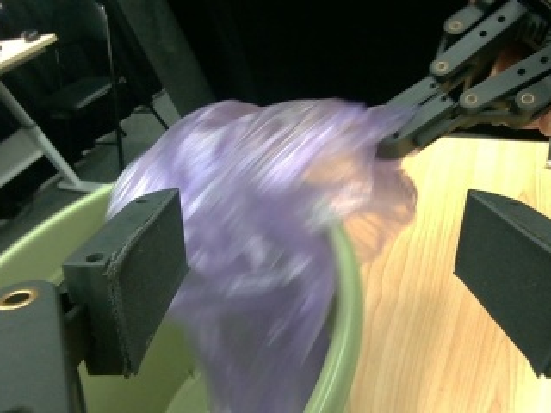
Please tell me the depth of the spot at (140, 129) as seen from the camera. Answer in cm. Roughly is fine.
That's 234 centimeters.
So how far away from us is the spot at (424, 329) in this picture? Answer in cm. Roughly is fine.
Around 32 centimeters.
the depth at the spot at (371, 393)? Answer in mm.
It's about 298 millimeters away.
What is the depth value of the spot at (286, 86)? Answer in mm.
1287 millimeters or so.
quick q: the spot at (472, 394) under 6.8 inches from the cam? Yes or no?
No
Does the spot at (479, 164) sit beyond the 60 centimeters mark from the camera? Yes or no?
No
